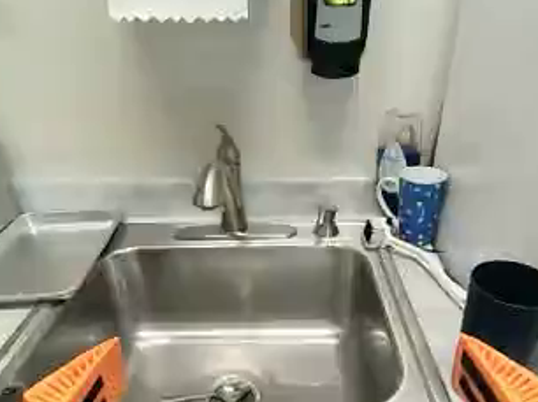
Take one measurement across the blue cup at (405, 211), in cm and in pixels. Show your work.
Physical size ≈ 13.5 cm
Edges: (400, 237), (416, 166)
Size in the image = √((416 − 400)² + (237 − 166)²) = 73 px
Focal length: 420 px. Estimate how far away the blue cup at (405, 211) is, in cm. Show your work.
Depth = focal length × physical size / size in the image = 420 × 13.5 / 73 = 77.7 cm
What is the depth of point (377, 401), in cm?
64.0
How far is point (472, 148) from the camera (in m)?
0.675
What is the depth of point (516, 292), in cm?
47.6
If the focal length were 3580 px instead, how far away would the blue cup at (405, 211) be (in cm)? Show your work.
Depth = focal length × physical size / size in the image = 3580 × 13.5 / 73 = 662.1 cm
